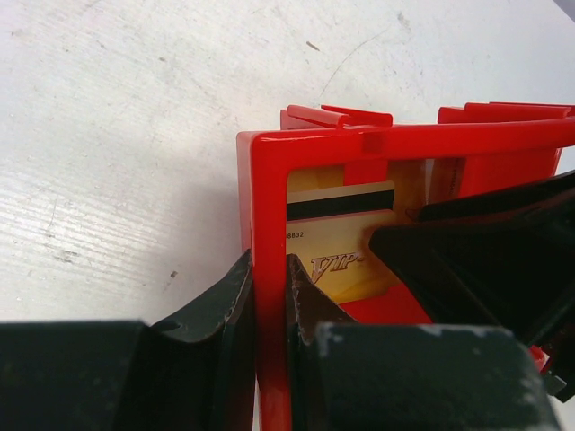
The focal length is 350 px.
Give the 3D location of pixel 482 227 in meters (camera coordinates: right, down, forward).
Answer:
(0.071, 0.003, 0.127)

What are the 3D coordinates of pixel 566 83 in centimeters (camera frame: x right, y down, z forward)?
(40.7, -19.8, 50.7)

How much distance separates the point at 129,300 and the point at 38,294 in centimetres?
4.0

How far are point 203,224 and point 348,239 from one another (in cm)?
8.5

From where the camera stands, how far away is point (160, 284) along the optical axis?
0.191 m

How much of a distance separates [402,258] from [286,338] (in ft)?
0.248

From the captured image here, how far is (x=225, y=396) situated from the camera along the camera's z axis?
0.224ft

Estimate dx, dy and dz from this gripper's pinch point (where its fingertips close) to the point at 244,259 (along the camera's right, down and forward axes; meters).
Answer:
(-0.010, -0.003, -0.019)

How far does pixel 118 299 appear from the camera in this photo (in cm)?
18.0

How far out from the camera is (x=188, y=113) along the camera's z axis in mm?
220

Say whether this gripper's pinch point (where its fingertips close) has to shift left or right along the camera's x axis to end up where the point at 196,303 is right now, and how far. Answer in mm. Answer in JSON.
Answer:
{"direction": "left", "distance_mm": 18}

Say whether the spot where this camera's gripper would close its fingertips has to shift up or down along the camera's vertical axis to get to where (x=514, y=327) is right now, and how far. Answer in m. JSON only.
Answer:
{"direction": "down", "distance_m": 0.021}

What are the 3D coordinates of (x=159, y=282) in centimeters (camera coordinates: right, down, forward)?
(-6.8, 3.4, 19.1)

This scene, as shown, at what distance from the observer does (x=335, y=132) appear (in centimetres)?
10.0

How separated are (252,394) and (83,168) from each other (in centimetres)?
14.5

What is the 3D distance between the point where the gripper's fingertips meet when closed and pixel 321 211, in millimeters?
40

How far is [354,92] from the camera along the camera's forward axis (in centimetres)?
29.4

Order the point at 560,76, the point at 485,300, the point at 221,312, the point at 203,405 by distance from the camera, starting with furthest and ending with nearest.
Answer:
the point at 560,76 → the point at 485,300 → the point at 221,312 → the point at 203,405

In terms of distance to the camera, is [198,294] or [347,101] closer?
[198,294]

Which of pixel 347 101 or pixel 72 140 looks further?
pixel 347 101

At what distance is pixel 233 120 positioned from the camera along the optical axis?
23.4 cm

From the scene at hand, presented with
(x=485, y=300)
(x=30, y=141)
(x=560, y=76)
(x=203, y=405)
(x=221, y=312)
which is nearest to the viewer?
(x=203, y=405)

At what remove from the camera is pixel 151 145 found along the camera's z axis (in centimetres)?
20.5

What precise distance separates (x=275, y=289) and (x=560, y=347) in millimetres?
110

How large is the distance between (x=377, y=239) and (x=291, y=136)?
0.318 ft

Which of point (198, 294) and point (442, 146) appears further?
point (198, 294)

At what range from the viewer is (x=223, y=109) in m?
0.232
